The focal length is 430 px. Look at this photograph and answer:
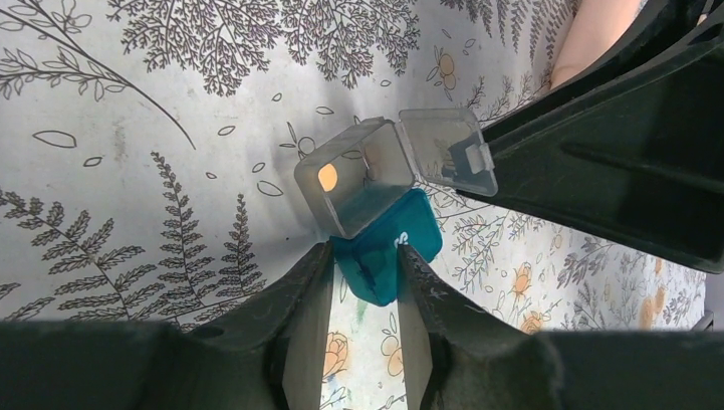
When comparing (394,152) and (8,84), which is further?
(394,152)

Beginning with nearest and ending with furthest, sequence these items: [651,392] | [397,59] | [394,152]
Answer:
[651,392], [394,152], [397,59]

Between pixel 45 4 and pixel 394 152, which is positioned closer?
pixel 45 4

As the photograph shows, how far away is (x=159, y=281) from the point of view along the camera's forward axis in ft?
0.405

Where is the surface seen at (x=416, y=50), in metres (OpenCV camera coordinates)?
(0.023, -0.066, 0.184)

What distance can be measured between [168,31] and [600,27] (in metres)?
0.239

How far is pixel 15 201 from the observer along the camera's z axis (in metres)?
0.102

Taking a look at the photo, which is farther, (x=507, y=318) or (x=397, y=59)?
(x=507, y=318)

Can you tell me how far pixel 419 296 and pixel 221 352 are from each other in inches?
2.35

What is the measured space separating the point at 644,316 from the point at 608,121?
35.9cm

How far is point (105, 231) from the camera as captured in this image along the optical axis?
0.114 metres

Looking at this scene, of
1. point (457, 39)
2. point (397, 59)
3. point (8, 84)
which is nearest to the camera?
point (8, 84)

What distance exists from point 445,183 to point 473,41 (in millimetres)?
99

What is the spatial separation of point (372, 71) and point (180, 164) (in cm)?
8.2

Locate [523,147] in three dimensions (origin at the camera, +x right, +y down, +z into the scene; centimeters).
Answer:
(5.2, -1.8, 13.6)

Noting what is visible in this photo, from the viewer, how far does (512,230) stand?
0.243 meters

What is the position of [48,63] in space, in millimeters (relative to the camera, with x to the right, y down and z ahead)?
(-76, -34, 104)

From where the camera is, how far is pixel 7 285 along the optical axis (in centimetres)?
10.2

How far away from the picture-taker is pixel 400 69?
0.587ft

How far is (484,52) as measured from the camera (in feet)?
0.709

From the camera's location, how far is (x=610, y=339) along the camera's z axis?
0.033 m

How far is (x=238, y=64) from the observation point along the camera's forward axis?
0.441 ft
